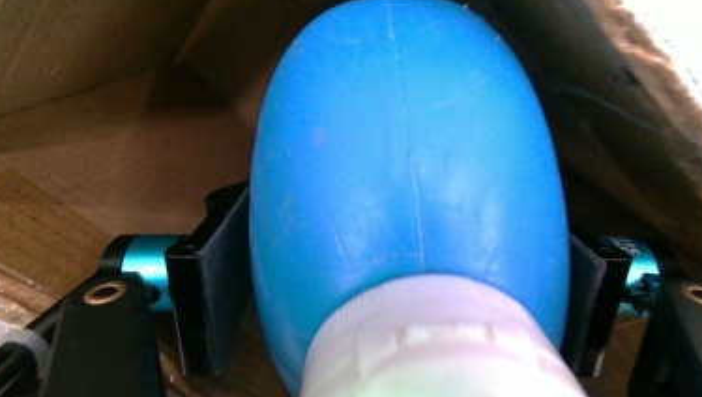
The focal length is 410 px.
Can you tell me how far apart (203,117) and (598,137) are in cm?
14.2

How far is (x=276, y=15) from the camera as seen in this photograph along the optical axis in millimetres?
189

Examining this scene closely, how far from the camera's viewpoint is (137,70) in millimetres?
153

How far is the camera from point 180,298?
7.0 centimetres

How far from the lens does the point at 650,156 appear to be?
0.236ft

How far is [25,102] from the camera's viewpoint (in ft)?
0.31

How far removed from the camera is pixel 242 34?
0.19 metres

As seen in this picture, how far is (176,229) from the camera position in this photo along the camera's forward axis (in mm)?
102

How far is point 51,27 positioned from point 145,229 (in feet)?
0.16

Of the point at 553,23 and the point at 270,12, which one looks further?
the point at 270,12

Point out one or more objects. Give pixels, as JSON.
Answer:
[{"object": "blue bulb", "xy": [409, 175]}]

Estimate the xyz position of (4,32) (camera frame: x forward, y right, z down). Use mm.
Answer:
(73, -63, -30)

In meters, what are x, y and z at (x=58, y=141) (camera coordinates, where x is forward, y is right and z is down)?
(0.098, -0.072, -0.014)

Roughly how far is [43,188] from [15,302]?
30 mm

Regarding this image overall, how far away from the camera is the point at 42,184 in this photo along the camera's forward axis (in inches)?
3.37

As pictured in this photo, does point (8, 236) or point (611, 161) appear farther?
point (611, 161)

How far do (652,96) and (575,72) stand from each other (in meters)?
0.02

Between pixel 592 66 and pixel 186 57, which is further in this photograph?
pixel 186 57
